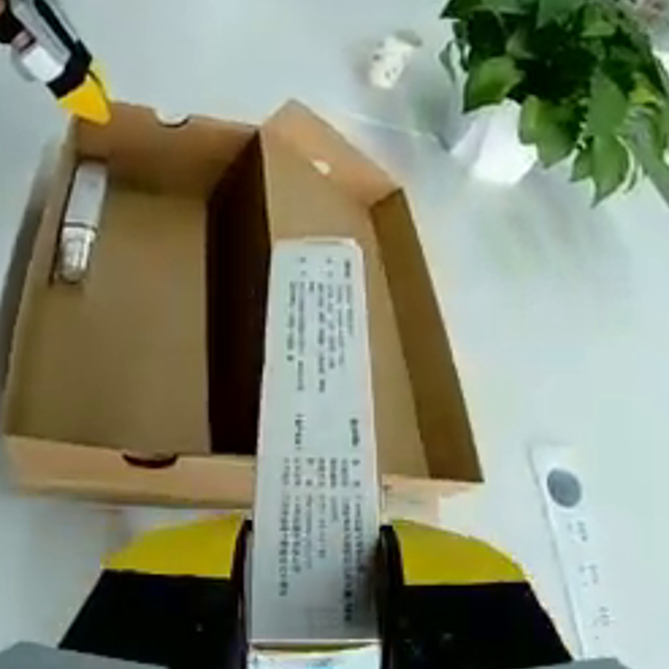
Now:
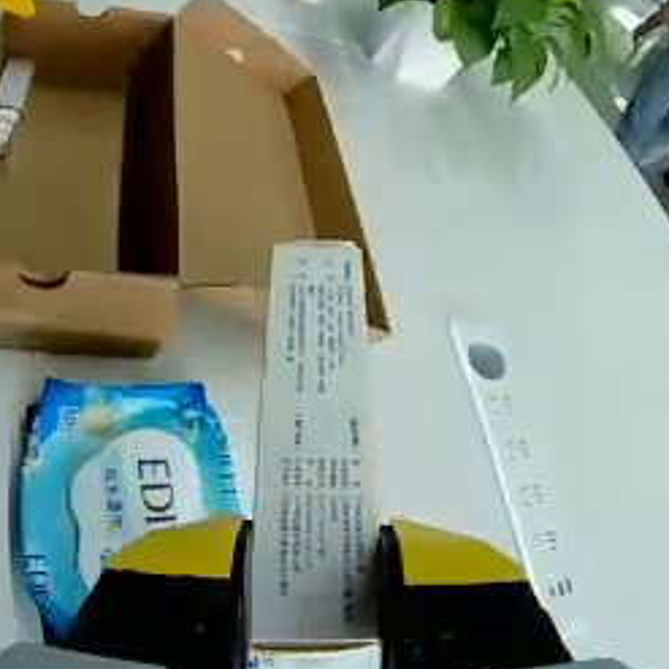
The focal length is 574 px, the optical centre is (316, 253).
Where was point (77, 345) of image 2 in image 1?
[172, 502]
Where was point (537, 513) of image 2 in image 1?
[604, 633]
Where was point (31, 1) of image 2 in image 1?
[105, 105]
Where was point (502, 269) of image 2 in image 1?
[579, 385]
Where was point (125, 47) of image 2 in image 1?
[208, 161]
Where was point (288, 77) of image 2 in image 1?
[375, 190]
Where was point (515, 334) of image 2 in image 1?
[593, 457]
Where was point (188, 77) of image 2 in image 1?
[280, 204]
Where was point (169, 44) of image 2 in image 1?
[256, 161]
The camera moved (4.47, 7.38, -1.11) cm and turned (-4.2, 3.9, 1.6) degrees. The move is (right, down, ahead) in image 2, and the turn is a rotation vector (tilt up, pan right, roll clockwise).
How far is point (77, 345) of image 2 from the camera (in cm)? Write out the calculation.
In image 1: (172, 502)
Lens distortion: too large to triangulate
Depth by eye ≈ 33.2 cm
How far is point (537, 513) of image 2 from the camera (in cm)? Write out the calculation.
In image 1: (604, 633)
Lens distortion: too large to triangulate
Depth by eye ≈ 40.6 cm
